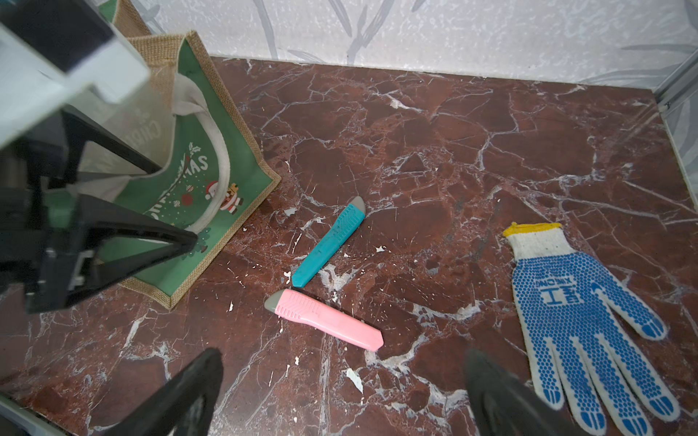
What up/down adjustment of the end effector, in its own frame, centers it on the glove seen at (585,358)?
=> 162 millimeters down
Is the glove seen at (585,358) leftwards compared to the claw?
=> no
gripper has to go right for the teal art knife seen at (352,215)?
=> yes
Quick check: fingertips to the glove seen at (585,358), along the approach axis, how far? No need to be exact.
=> 119 millimeters
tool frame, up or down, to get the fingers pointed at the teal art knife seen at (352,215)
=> down
